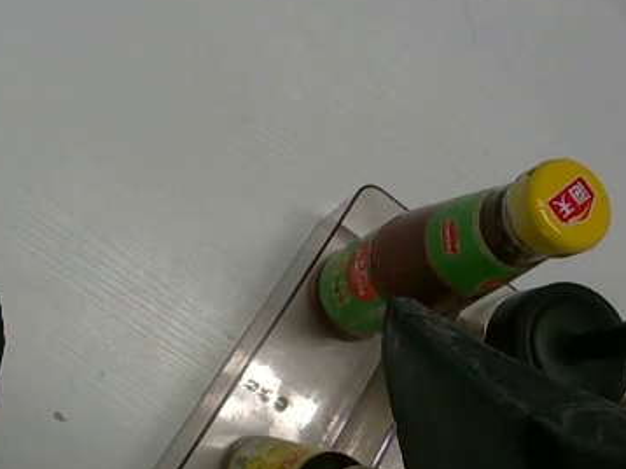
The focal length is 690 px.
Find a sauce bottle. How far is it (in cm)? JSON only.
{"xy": [446, 252], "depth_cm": 27.4}
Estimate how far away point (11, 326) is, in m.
0.362
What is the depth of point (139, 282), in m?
0.384
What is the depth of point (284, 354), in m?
0.391
